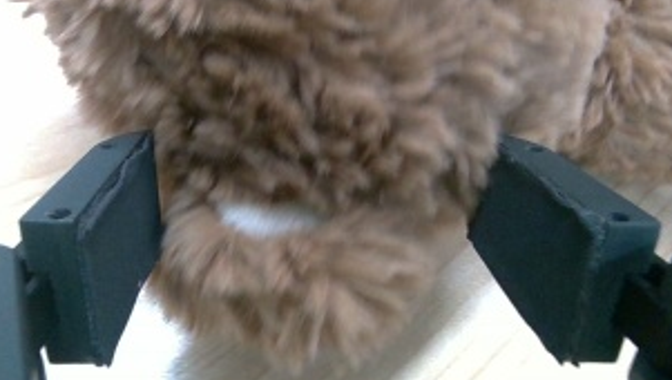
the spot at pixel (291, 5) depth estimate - 8.2 centimetres
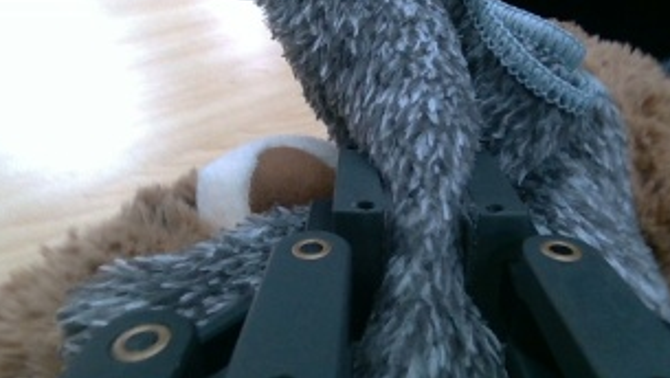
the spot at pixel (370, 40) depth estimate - 10.0 centimetres
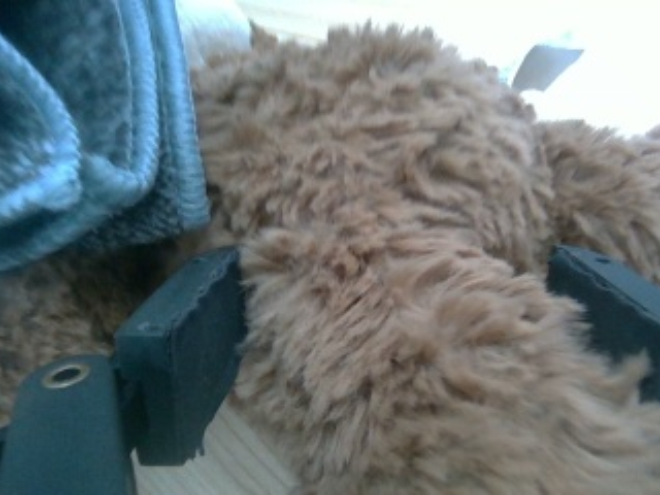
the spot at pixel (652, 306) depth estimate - 6.8 centimetres
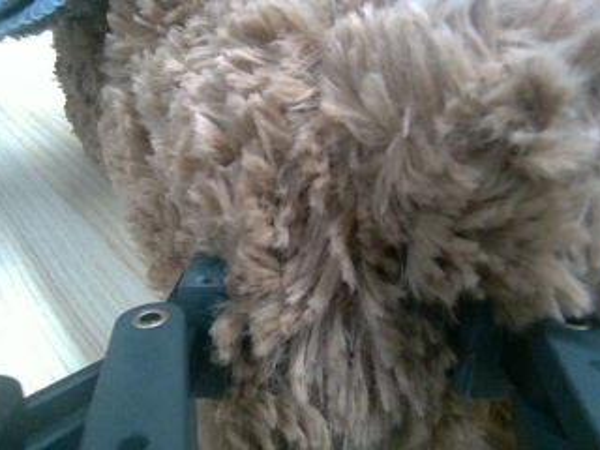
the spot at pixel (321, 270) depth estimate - 7.4 centimetres
